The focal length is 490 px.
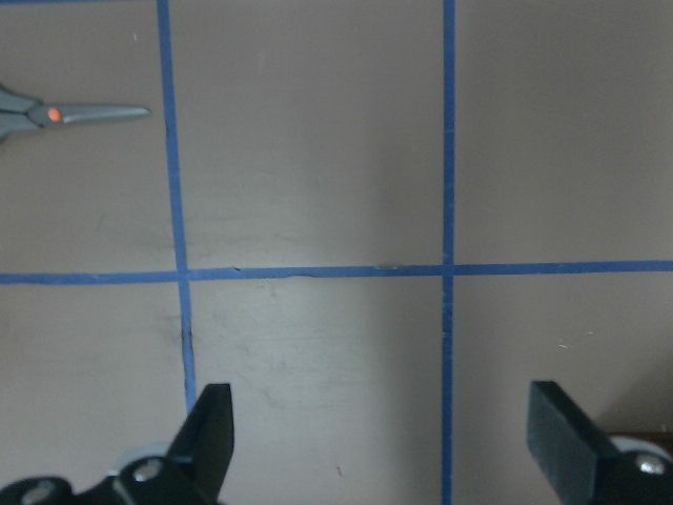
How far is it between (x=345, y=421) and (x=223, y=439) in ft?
1.242

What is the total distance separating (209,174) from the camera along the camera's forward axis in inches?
17.59

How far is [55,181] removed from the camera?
0.448m

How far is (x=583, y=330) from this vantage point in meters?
0.465

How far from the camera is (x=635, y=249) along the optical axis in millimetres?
450

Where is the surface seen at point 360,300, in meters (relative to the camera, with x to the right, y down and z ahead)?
(0.014, 0.046, 0.462)

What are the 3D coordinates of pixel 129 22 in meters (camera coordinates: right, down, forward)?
(-0.187, -0.198, 0.424)

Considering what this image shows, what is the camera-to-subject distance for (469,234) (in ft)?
1.480

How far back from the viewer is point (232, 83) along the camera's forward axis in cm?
43.4

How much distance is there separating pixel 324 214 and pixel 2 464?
1.350 ft

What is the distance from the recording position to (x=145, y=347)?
0.472 metres

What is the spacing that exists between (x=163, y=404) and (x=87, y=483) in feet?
0.383

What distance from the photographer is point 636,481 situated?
92 mm

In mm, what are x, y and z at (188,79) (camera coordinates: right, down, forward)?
(-138, -152, 433)

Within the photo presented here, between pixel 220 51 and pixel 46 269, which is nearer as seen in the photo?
pixel 220 51

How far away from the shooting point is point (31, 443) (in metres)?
0.490

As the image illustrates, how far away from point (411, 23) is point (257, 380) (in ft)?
1.167

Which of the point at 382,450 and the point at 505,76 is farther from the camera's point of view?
the point at 382,450

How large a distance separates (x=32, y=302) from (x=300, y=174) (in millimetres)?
284

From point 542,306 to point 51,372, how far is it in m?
0.477
